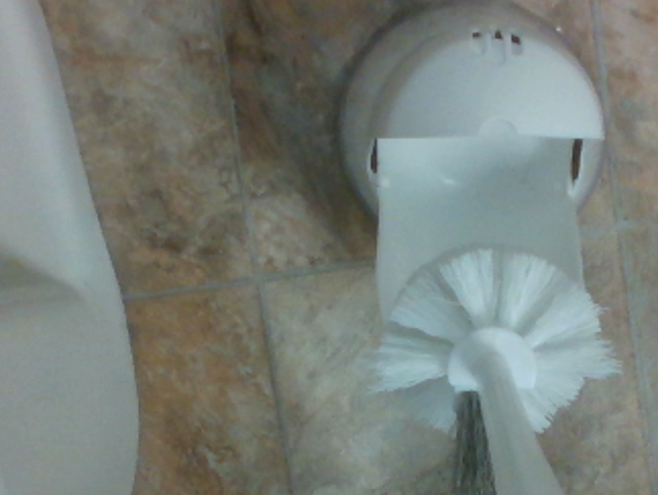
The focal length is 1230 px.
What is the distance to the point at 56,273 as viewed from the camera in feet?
2.04

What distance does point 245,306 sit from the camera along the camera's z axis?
647 millimetres

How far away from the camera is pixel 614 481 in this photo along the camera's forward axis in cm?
64.6

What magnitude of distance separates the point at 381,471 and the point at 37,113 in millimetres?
256

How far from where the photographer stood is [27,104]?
0.62 metres

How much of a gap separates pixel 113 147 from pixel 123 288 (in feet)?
0.24

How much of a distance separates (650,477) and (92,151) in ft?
1.11

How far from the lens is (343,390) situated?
0.65 m

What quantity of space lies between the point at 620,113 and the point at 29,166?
11.75 inches

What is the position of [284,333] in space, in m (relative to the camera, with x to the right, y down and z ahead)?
(-0.024, 0.045, 0.647)

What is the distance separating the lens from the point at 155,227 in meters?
0.65

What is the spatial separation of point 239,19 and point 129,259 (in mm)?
137

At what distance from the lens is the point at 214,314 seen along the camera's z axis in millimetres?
648

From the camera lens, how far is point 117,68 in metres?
0.64

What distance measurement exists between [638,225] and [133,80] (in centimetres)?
27.0

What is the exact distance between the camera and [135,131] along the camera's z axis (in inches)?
25.31

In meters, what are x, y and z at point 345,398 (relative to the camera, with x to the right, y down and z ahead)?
(0.009, 0.080, 0.649)

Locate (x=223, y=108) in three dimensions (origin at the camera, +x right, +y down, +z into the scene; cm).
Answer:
(-5.5, -7.1, 64.1)
